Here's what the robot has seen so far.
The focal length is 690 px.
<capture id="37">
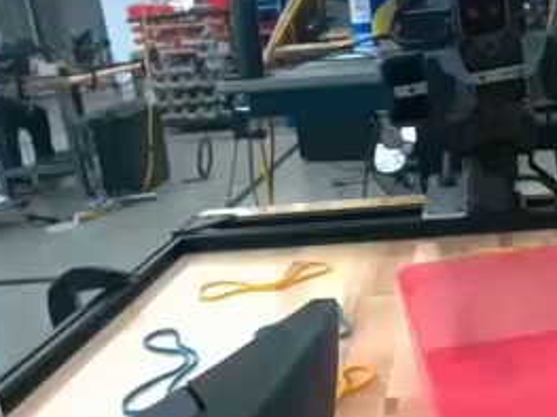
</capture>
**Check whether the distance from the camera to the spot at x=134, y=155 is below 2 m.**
nope

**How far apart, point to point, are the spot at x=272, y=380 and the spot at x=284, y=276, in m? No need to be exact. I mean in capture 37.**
~0.4 m

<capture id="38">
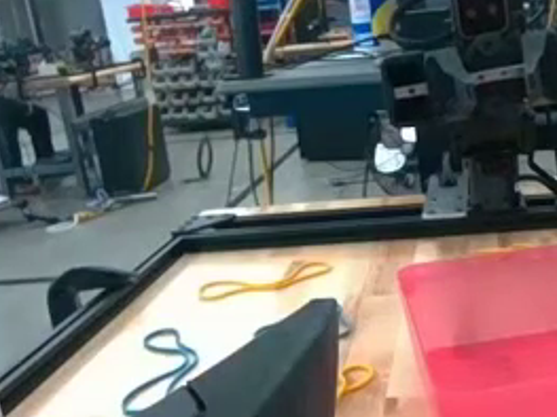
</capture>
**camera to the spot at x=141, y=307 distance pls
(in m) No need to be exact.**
~0.5 m

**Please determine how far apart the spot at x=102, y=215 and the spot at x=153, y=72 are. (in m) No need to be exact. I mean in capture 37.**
~0.6 m

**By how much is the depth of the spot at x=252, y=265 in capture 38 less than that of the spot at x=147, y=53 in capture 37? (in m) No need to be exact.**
2.3 m

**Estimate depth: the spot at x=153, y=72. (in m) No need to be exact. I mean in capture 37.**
~2.9 m

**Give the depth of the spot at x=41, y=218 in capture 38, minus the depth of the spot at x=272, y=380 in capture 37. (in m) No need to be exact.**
2.9 m

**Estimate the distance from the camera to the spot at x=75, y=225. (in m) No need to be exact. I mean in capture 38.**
~2.9 m

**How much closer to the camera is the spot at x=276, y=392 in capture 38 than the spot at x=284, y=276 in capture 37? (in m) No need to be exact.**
0.4 m

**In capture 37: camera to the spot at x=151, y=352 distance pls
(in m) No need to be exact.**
~0.5 m

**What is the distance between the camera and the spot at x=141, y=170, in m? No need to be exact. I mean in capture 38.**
~3.0 m

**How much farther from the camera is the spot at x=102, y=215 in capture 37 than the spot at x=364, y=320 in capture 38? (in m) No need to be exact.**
2.5 m

